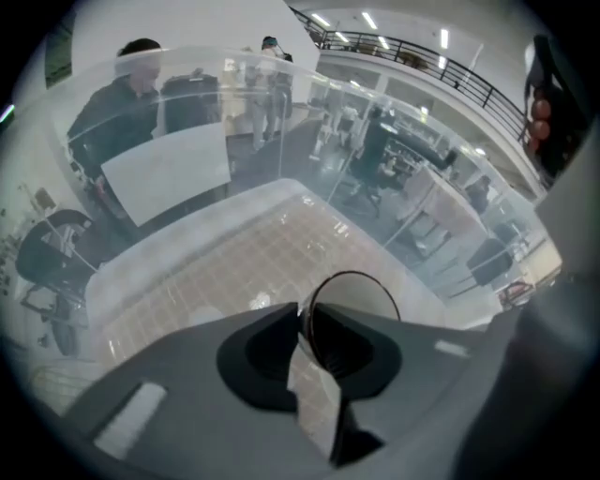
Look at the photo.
Q1. i need the depth for the point at (337,314)
Report lengths in centimeters. Leave out the unit.
A1. 9.4

